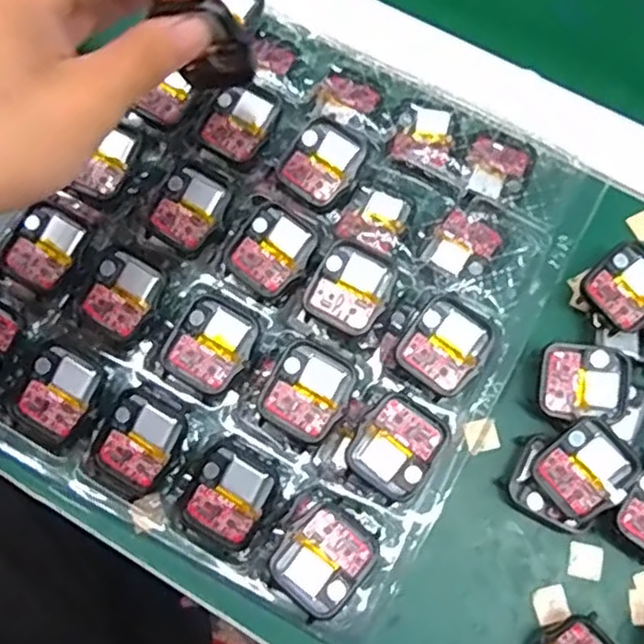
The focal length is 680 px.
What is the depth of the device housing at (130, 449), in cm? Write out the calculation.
Edges: (168, 396), (111, 489)
Actual size ≈ 5.1 cm
Size in pixels = sqrt((168 - 111)^2 + (489 - 396)^2) = 109 px
Depth = focal length * actual size / size in pixels = 680 * 5.1 / 109 = 31.8 cm
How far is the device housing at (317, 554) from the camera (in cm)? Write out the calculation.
Edges: (357, 521), (290, 598)
Actual size ≈ 4.5 cm
Size in pixels = sqrt((357 - 290)^2 + (598 - 521)^2) = 102 px
Depth = focal length * actual size / size in pixels = 680 * 4.5 / 102 = 30.0 cm
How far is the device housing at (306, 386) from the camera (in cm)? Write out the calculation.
Edges: (338, 355), (292, 437)
Actual size ≈ 4.4 cm
Size in pixels = sqrt((338 - 292)^2 + (437 - 355)^2) = 94 px
Depth = focal length * actual size / size in pixels = 680 * 4.4 / 94 = 31.8 cm
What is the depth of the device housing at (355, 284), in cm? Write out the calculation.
Edges: (372, 253), (331, 326)
Actual size ≈ 4.2 cm
Size in pixels = sqrt((372 - 331)^2 + (326 - 253)^2) = 84 px
Depth = focal length * actual size / size in pixels = 680 * 4.2 / 84 = 34.0 cm
